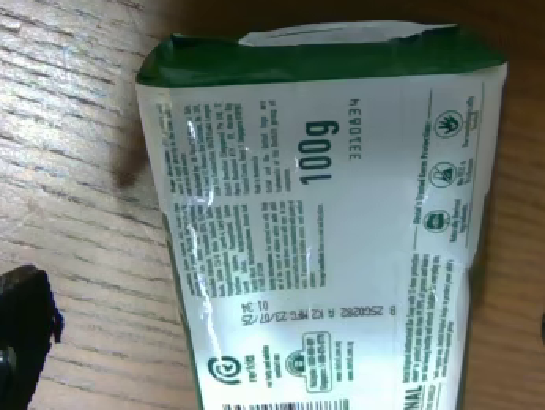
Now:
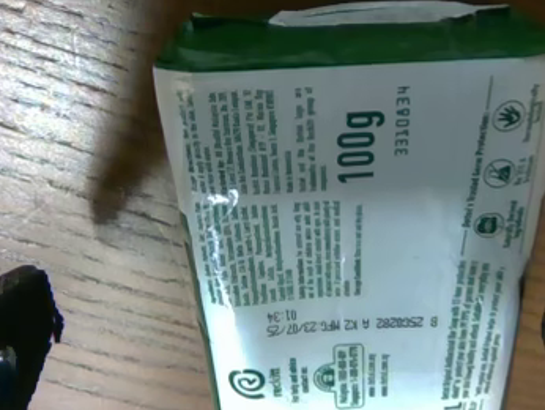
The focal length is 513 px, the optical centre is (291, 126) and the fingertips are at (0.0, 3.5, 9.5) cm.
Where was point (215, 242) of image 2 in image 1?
[192, 238]
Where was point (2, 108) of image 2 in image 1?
out of view
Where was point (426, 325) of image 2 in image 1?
[385, 314]
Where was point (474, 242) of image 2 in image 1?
[425, 237]
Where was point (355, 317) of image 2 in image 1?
[321, 307]
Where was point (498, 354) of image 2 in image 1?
[452, 339]
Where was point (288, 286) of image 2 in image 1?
[260, 278]
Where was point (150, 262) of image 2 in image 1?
[137, 262]
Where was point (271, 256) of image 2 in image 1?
[244, 251]
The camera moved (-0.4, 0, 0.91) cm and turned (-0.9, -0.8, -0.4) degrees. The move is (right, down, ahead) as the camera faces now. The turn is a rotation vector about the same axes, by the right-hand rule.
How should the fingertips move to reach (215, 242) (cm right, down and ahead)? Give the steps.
Same point in image 1: (192, 238)
Lens distortion: small
Corrected for the turn = (192, 238) rotated by (0.9, 0.8, 0.4) degrees = (199, 229)
Disparity in x = 199 - 215 = -16 px
Pixels from centre = 199 - 291 = -92 px
Depth = (focal length * move right - pixels from centre * move ahead) / disparity = (513 * (-0.4) - (-92) * 0.91) / (-16) = (-205.2 - (-83.72)) / (-16) = -121.48 / (-16) = 7.6 cm
Right of the camera = (x - centre x) * depth / focal length = (215 - 291) * 7.6 / 513 = -1.1 cm
Down from the camera = (y - centre y) * depth / focal length = (242 - 126) * 7.6 / 513 = 1.7 cm
From the fingertips = (right, down, depth) - fingertips = (-1.1, 1.7, 7.6) - (0.0, 3.5, 9.5) = (-1.1, -1.8, -1.9) cm
Would closing now pinch that exact spot? no
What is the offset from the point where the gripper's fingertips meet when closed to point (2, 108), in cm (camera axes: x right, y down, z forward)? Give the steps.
Same point in image 1: out of view, so can't triangulate
Estimated depth ≈ 9.6 cm
Right of the camera = (x - centre x) * depth / focal length = (2 - 291) * 9.6 / 513 = -5.4 cm
Down from the camera = (y - centre y) * depth / focal length = (108 - 126) * 9.6 / 513 = -0.3 cm
From the fingertips = (right, down, depth) - fingertips = (-5.4, -0.3, 9.6) - (0.0, 3.5, 9.5) = (-5.4, -3.8, 0.1) cm
Would closing now pinch that exact spot? no
